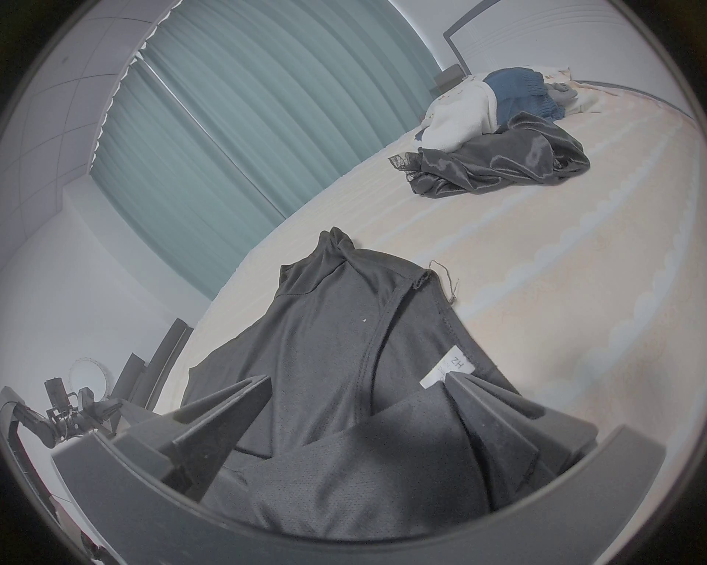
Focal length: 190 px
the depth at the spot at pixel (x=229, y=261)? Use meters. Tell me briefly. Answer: From the lens, the spot at pixel (x=229, y=261) is about 1.873 meters away.
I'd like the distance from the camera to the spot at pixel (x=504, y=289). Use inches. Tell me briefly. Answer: Measured from the camera, the spot at pixel (x=504, y=289) is 4.4 inches away.
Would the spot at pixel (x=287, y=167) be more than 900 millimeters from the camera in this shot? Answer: Yep.
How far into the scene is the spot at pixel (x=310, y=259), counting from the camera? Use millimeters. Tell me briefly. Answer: The camera is separated from the spot at pixel (x=310, y=259) by 348 millimeters.
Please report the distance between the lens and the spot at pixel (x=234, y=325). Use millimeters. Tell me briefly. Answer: From the lens, the spot at pixel (x=234, y=325) is about 434 millimeters away.
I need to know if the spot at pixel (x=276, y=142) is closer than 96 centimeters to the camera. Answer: Nope.
